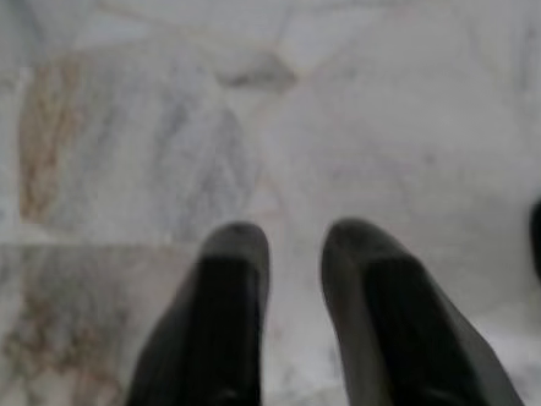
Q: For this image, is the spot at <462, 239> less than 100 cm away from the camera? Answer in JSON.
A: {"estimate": true}
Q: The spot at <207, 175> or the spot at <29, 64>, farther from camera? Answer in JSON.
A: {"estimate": "spot at <29, 64>"}
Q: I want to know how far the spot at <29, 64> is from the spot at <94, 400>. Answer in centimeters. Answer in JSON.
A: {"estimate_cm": 59.3}
